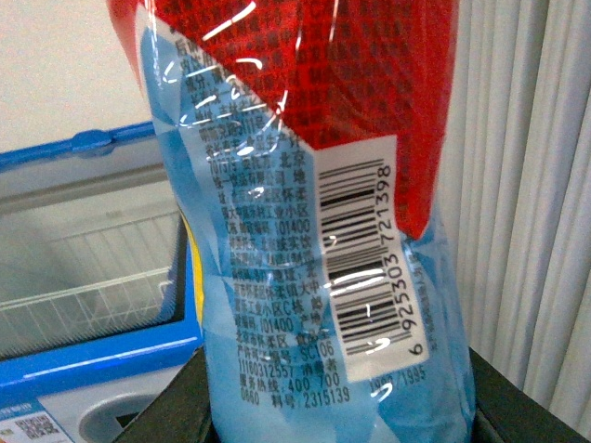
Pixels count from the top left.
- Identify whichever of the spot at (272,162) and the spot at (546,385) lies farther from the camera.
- The spot at (546,385)
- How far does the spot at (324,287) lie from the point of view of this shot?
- 6.2 cm
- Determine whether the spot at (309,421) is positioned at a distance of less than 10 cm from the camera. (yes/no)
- Yes
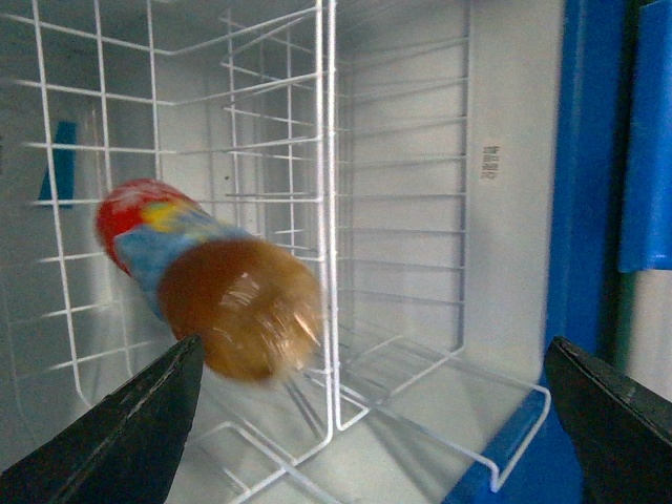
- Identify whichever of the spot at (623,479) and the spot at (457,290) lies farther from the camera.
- The spot at (457,290)
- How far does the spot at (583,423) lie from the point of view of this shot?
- 8.6 cm
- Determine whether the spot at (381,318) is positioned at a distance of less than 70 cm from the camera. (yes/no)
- Yes
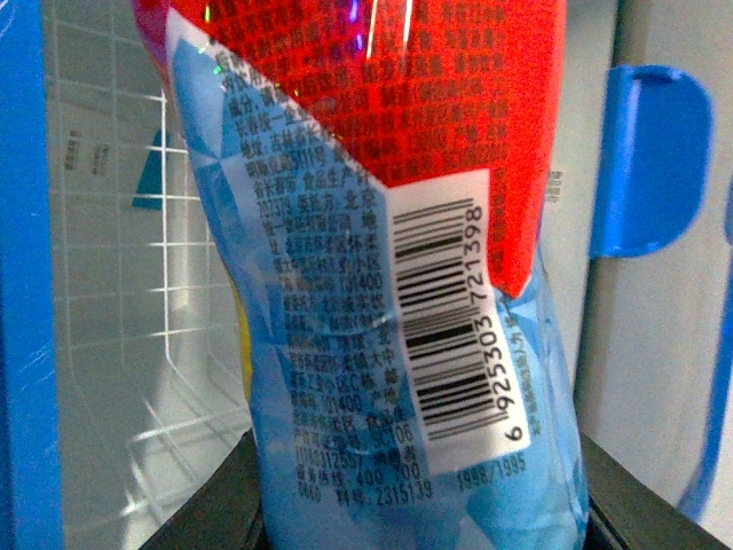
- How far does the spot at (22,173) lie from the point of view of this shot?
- 13.1 cm
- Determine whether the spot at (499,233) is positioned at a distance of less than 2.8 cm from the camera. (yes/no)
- No
